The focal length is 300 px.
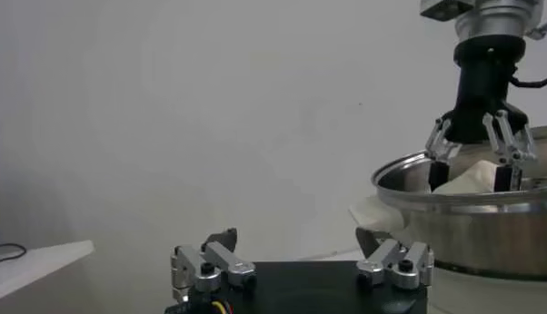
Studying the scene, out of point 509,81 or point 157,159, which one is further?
point 157,159

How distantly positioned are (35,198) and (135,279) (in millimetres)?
310

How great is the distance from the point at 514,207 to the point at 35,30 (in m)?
0.91

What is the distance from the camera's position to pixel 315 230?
69.8cm

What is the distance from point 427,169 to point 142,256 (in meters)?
0.66

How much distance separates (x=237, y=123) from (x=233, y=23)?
21.7 centimetres

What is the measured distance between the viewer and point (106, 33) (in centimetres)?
67.3

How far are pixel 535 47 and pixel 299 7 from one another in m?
0.51

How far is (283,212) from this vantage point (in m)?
0.70

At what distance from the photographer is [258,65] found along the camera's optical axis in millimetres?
660

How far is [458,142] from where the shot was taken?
0.35 m

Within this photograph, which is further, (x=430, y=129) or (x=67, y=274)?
(x=67, y=274)

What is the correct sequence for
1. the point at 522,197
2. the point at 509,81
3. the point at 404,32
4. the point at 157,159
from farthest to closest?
the point at 157,159
the point at 404,32
the point at 509,81
the point at 522,197

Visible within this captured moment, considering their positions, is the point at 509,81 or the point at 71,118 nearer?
the point at 509,81

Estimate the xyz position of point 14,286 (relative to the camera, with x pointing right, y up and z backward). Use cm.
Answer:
(-35.5, -17.7, -41.2)

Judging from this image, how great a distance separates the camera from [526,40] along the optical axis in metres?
0.62

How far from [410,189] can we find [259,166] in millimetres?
342

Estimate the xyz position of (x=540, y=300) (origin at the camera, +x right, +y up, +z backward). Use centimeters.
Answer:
(20.8, -11.2, -22.3)

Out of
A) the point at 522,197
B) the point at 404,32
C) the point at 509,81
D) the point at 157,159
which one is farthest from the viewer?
the point at 157,159

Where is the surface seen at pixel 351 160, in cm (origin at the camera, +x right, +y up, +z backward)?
(17.6, -0.7, -67.3)

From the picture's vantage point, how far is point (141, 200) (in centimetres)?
71.3

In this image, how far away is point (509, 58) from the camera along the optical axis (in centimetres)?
31.0

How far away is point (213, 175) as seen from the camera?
69.5 centimetres
